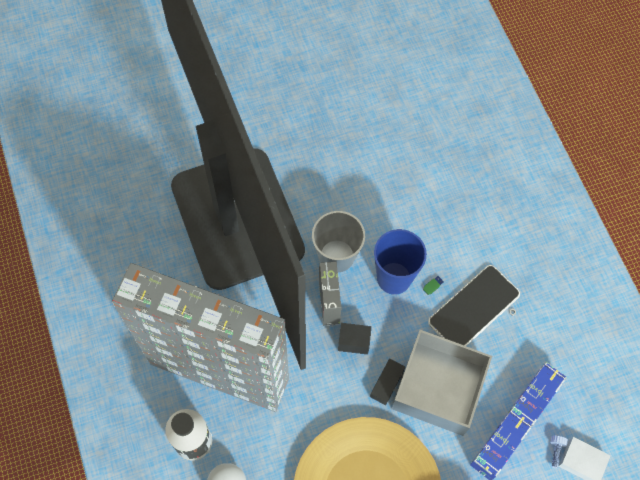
Operator: Tell me how far into the scene the bolt at (558, 445) sits, measured from the camera. I need it in metres. Answer in a sentence.
Robot: The camera depth at the bolt at (558, 445) is 1.37 m.
Operator: Tell me how far into the scene the cup at (398, 260) sits, measured from the camera. I need it in metres. Answer in a sentence.
Robot: The camera depth at the cup at (398, 260) is 1.48 m.
Operator: Tell me how far into the scene the box at (205, 336) sits, measured from the camera. I need it in metres. Answer in a sentence.
Robot: The camera depth at the box at (205, 336) is 1.13 m.
